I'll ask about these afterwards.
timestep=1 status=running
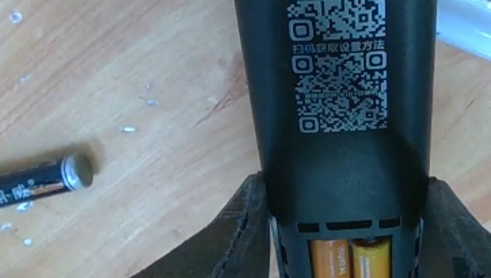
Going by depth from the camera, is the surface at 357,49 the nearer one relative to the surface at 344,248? yes
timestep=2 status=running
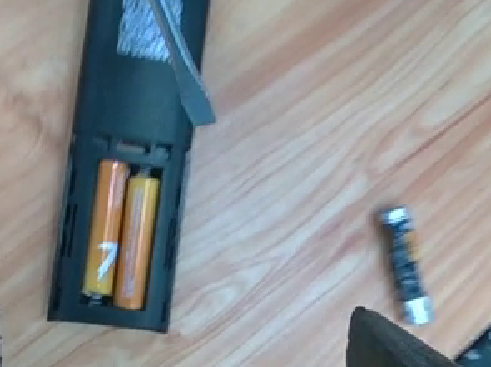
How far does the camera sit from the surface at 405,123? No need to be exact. around 272 millimeters
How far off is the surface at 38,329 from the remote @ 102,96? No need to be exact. around 78 millimeters
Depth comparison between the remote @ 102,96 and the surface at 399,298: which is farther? the surface at 399,298
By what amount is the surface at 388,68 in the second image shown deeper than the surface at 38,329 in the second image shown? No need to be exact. around 43 millimeters
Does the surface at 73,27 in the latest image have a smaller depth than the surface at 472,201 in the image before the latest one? no
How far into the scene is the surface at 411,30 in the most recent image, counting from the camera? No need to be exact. around 276 millimeters
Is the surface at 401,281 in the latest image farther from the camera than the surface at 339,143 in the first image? yes
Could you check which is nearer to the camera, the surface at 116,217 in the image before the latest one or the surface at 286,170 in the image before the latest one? the surface at 286,170 in the image before the latest one
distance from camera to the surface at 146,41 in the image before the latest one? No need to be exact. around 163 millimeters
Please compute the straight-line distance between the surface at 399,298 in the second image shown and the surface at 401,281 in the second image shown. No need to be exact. around 9 millimeters
